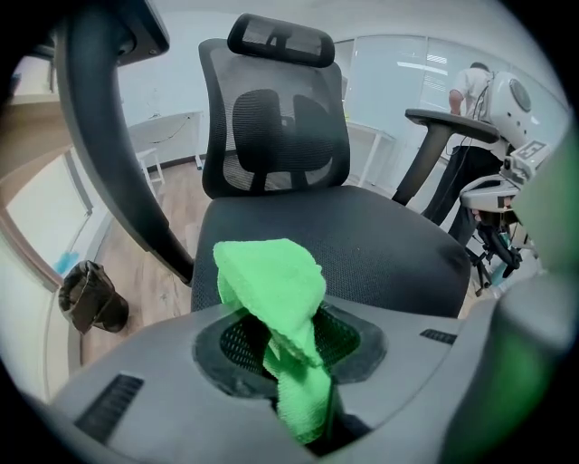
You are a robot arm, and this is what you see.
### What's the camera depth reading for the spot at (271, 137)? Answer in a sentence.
It's 0.333 m away.

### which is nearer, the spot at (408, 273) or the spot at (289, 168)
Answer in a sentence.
That's the spot at (408, 273).

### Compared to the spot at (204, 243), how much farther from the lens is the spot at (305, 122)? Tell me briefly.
Around 0.187 m, I think.

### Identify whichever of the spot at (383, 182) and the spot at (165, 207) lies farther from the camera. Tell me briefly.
Looks like the spot at (383, 182).

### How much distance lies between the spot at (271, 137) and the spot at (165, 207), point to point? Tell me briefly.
Looks like 1.193 m.

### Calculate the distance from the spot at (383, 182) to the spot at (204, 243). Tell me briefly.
About 2.271 m.

